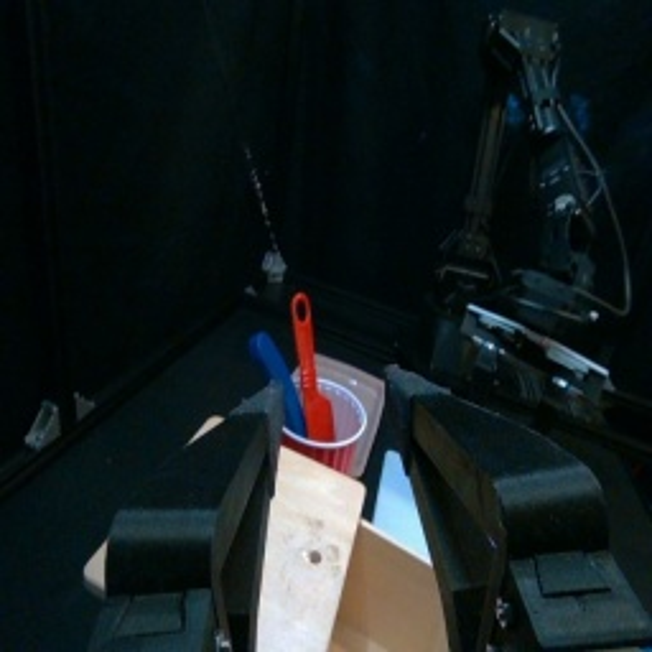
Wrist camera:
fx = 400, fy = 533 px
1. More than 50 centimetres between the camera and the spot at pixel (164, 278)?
Yes.
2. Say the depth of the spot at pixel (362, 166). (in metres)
Approx. 0.953 metres.
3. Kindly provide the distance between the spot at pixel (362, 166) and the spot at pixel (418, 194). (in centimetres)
Approx. 14.3 centimetres.
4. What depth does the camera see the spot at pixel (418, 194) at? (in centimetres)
Approx. 92.3 centimetres.
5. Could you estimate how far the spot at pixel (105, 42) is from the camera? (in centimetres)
Approx. 50.5 centimetres.
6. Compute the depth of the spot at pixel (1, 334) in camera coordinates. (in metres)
Approx. 0.457 metres.
